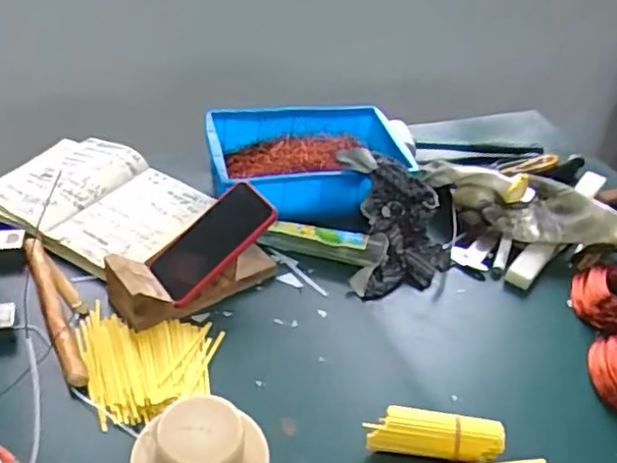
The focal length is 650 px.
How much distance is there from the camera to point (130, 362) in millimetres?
697

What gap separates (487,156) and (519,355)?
1.393 ft

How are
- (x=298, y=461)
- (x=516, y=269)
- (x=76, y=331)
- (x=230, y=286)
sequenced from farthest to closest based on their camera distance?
(x=516, y=269), (x=230, y=286), (x=76, y=331), (x=298, y=461)

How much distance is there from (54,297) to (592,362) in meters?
0.639

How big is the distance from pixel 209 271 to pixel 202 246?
0.143 feet

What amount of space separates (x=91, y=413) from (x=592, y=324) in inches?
24.39

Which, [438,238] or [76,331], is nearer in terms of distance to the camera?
[76,331]

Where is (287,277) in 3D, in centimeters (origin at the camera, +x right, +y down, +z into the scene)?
(-2.8, 6.0, 84.3)

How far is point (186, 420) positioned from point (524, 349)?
1.525 feet

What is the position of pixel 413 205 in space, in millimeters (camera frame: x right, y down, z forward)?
(145, -36, 907)

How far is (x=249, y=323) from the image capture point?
0.777 m

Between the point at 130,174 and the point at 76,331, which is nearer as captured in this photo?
the point at 76,331

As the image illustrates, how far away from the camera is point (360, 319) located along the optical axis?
807 millimetres

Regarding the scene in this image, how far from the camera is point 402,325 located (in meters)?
0.813

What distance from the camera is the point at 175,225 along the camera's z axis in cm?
86.4

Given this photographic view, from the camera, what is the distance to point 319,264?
870mm

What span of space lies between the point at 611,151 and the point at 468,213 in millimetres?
1250

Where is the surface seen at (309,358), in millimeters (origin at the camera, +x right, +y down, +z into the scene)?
(1, 146, 744)

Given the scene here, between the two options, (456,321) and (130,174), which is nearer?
(456,321)

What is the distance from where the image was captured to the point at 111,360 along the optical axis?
70.0 centimetres

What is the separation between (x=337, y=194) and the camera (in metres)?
0.929

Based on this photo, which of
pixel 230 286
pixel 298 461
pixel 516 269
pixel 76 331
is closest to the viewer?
pixel 298 461

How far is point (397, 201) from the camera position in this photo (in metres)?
0.897
